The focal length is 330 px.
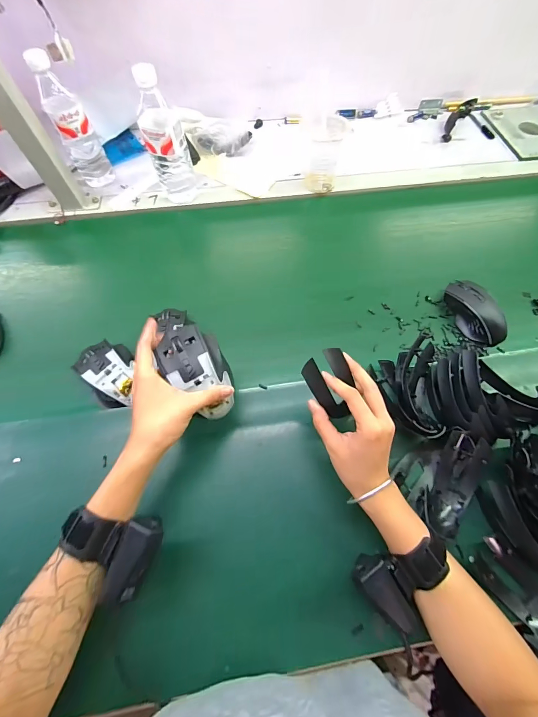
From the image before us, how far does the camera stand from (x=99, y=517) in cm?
34.6

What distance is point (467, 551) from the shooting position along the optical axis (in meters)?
0.40

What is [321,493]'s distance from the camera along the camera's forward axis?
1.416 feet

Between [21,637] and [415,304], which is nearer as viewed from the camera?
[21,637]

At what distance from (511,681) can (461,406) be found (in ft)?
0.81

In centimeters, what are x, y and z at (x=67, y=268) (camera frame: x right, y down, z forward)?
(-36.8, -17.5, 61.7)

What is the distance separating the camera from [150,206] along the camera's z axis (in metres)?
0.65

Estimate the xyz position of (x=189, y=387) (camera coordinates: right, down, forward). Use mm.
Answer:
(-89, 27, 393)

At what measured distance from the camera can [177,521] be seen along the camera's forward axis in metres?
0.44

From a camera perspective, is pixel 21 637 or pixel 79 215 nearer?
pixel 21 637

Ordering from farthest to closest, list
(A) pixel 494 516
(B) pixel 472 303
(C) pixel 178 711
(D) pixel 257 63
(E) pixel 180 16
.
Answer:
(D) pixel 257 63, (E) pixel 180 16, (B) pixel 472 303, (A) pixel 494 516, (C) pixel 178 711

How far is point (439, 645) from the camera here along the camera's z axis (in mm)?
355

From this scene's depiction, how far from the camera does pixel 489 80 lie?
731 mm

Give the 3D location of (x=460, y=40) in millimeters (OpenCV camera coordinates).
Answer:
(448, -748, 659)

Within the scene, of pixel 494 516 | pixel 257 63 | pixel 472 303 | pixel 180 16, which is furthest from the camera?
pixel 257 63

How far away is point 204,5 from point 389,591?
965 millimetres

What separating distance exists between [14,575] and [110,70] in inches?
33.29

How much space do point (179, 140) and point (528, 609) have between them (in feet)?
2.61

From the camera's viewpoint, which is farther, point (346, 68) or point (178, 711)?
point (346, 68)

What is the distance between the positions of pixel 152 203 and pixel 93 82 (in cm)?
26.5

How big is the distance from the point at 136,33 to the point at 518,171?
835 mm

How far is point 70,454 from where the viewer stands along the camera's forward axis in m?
0.49

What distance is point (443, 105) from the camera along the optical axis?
0.75m
